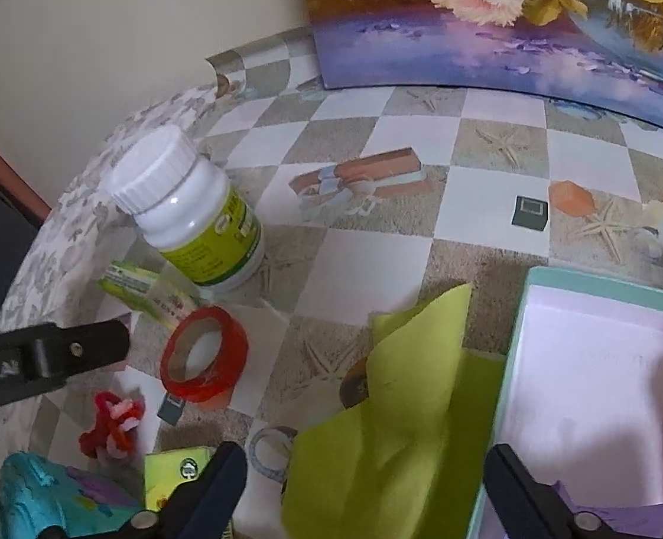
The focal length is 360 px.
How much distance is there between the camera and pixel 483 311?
0.167 meters

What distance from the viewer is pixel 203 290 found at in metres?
0.236

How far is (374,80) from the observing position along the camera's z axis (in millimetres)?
309

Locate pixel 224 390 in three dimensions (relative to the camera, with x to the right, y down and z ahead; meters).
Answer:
(-0.060, 0.064, 0.186)

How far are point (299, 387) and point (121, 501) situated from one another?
123mm

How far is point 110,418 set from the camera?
7.18 inches

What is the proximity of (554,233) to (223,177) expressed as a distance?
0.608 feet

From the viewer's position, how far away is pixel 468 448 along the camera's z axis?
13.3 cm

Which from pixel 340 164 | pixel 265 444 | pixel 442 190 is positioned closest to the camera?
pixel 265 444

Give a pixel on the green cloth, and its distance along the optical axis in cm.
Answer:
(390, 403), 13.3 cm

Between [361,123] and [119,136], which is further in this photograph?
[119,136]

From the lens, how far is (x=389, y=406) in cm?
13.3

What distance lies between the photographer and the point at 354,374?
170 mm

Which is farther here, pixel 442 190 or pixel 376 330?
pixel 442 190

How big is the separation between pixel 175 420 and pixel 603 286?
0.779 feet

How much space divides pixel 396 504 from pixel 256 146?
0.983ft

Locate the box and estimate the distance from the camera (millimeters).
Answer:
(615, 309), 131 millimeters

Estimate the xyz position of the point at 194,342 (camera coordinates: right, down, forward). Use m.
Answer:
(-0.086, 0.042, 0.213)

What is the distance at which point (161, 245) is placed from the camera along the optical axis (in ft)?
0.598
